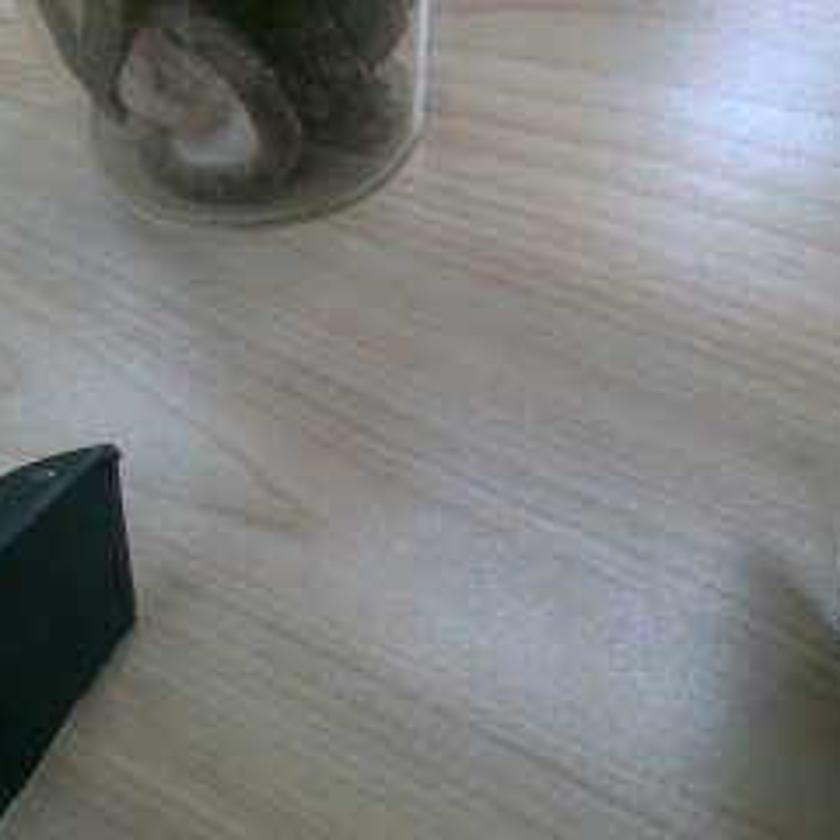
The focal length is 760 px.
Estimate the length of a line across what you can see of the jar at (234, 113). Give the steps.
Physical size ~ 5.7 cm
Edges: (78, 113), (421, 113)
Size in pixels = 421 - 78 = 343 px
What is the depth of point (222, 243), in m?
0.128
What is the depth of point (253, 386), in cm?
11.4
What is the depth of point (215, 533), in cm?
10.3
